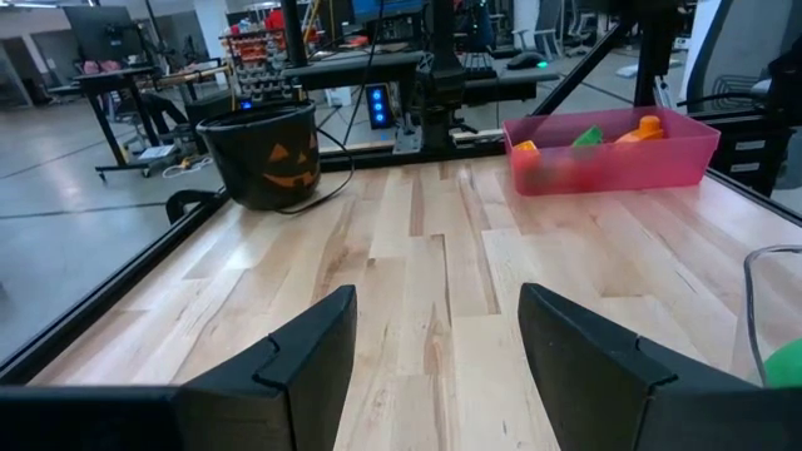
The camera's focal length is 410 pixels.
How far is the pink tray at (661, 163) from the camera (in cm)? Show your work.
Real size ~ 24.9 cm
Edge pixels: (509, 156), (717, 143)
Apparent size = sqrt((717 - 509)**2 + (156 - 143)**2) = 208 px
Depth = focal length * real size / apparent size = 410 * 24.9 / 208 = 49.1 cm
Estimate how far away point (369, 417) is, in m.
0.271
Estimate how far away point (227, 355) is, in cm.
34.2
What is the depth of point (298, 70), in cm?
121.5
